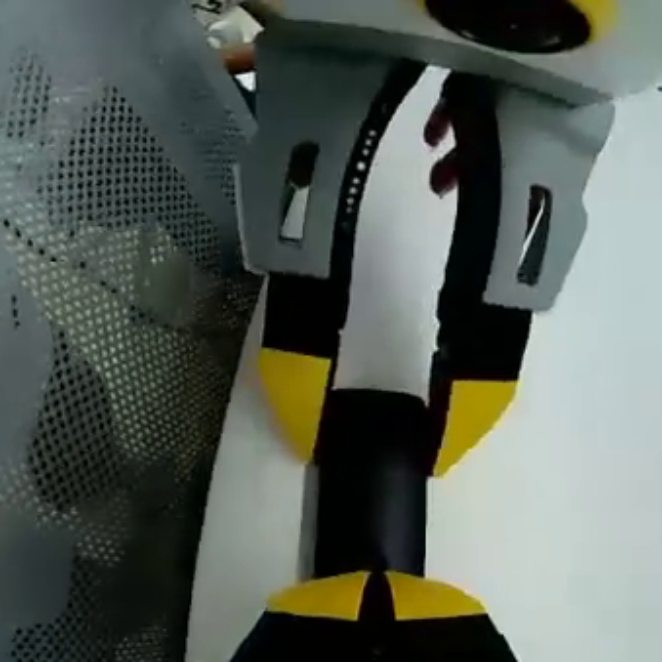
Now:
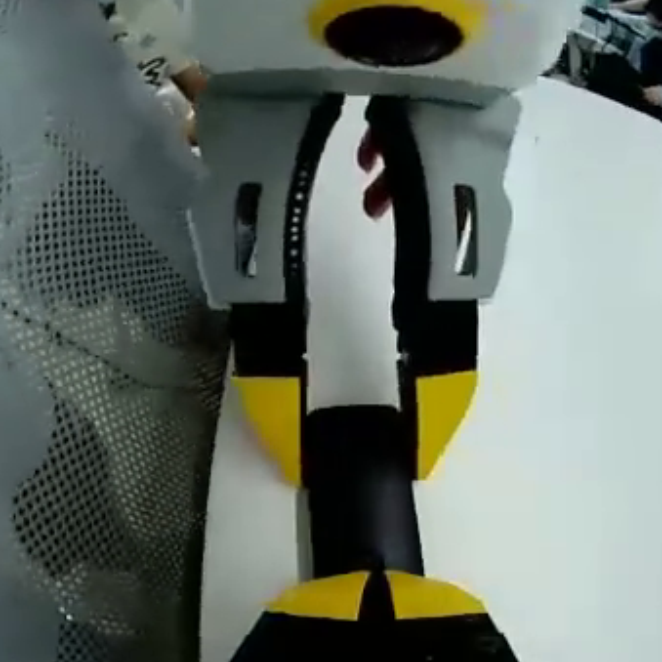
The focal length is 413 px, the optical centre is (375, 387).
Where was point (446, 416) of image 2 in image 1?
[475, 422]
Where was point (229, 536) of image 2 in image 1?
[234, 503]
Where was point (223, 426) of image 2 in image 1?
[239, 386]
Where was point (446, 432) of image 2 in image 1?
[472, 437]
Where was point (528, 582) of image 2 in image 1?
[521, 591]
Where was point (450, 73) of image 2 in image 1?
[555, 66]
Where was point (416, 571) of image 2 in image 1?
[417, 571]
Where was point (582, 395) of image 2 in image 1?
[608, 410]
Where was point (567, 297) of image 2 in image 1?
[609, 305]
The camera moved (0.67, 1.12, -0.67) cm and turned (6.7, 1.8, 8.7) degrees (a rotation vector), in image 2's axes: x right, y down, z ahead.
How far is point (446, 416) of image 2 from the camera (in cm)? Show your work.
In image 1: (475, 422)
Lens distortion: small
Corrected for the turn = (475, 422) rotated by (-6.7, -1.8, -8.7) degrees = (471, 456)
Parallax in y = 456 − 416 = 40 px
Pixels from centre = 456 − 387 = 69 px
Depth = (focal length × move down − pixels from centre × move ahead) ÷ parallax = (413 × 1.12 − 69 × (-0.67)) ÷ 40 = (462.56 − (-46.23)) ÷ 40 = 508.79 ÷ 40 = 12.7 cm
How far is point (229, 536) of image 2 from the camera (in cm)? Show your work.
In image 1: (234, 503)
Lens distortion: too large to triangulate
Estimated depth ≈ 14.0 cm
